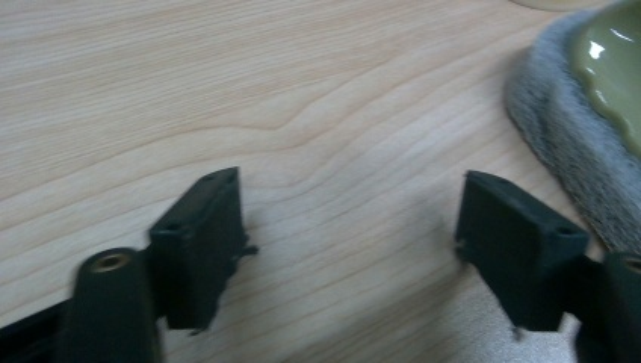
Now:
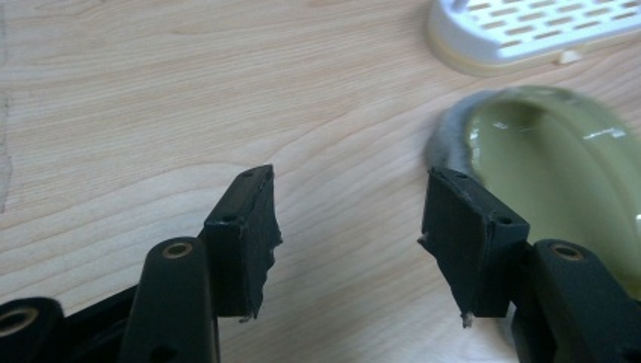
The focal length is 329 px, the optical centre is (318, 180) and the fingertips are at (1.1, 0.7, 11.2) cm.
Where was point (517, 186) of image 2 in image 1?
out of view
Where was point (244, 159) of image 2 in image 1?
[257, 121]
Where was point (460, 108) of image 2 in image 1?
[556, 32]
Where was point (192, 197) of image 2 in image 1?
[187, 173]
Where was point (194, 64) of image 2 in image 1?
[187, 14]
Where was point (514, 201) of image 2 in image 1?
out of view
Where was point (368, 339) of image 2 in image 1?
out of view
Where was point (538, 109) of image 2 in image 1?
out of view
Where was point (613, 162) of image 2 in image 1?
out of view
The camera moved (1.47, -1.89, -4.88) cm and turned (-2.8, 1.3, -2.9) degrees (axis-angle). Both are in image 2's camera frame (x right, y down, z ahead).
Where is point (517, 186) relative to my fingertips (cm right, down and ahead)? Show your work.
Same point in image 1: out of view, so can't triangulate
Depth ≈ 14.1 cm
Right of the camera = (x - centre x) * depth / focal length = (517 - 318) * 14.1 / 329 = 8.5 cm
Down from the camera = (y - centre y) * depth / focal length = (186 - 180) * 14.1 / 329 = 0.3 cm
Offset = (right, down, depth) - fingertips = (8.5, 0.3, 14.1) - (1.1, 0.7, 11.2) = (7.4, -0.4, 2.9) cm
Between the fingers? no
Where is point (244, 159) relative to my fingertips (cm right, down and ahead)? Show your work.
Same point in image 1: (257, 121)
Lens distortion: small
Corrected for the turn = (257, 121) rotated by (2.8, -1.3, 2.9) degrees = (252, 101)
Disparity in y = 101 - 159 = -58 px
Pixels from centre = 101 - 180 = -79 px
Depth = (focal length * move down - pixels from centre * move ahead) / disparity = (329 * (-1.89) - (-79) * (-4.88)) / (-58) = (-621.81 - 385.52) / (-58) = -1007.33 / (-58) = 17.4 cm
Right of the camera = (x - centre x) * depth / focal length = (244 - 318) * 17.4 / 329 = -3.9 cm
Down from the camera = (y - centre y) * depth / focal length = (159 - 180) * 17.4 / 329 = -1.1 cm
Offset = (right, down, depth) - fingertips = (-3.9, -1.1, 17.4) - (1.1, 0.7, 11.2) = (-5.0, -1.8, 6.2) cm
Between the fingers? no
